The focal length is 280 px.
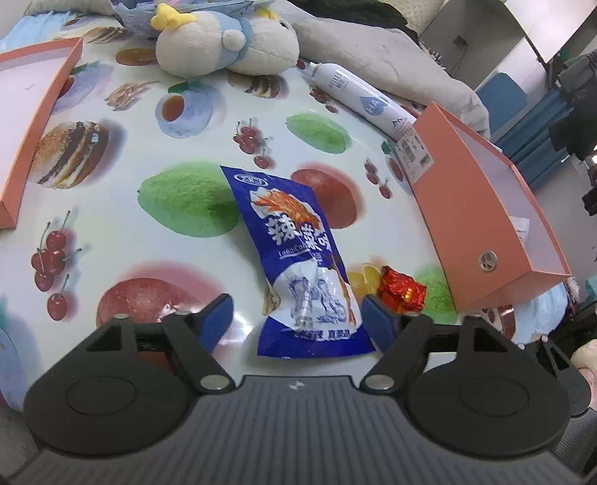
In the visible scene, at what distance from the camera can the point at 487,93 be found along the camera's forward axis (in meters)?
1.467

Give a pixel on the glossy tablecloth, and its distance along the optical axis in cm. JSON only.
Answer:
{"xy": [123, 239], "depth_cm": 18.1}

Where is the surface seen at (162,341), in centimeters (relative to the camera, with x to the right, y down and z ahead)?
(-4.4, 3.5, 7.8)

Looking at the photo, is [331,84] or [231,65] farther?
[331,84]

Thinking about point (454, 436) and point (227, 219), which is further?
point (227, 219)

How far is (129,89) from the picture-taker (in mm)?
261

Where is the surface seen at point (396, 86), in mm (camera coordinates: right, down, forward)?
(232, -351, 564)

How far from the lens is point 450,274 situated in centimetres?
32.3

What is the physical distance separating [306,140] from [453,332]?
31.6cm

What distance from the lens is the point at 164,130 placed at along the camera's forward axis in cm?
25.6

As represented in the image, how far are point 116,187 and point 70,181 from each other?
0.048 metres

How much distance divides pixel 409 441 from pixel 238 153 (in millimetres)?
289

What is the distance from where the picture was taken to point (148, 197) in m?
0.210

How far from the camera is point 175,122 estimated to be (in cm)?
26.8

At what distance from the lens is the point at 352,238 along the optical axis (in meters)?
0.291

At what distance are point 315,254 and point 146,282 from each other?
0.127 meters

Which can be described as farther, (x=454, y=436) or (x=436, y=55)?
(x=436, y=55)

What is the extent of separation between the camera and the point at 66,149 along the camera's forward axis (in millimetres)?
189
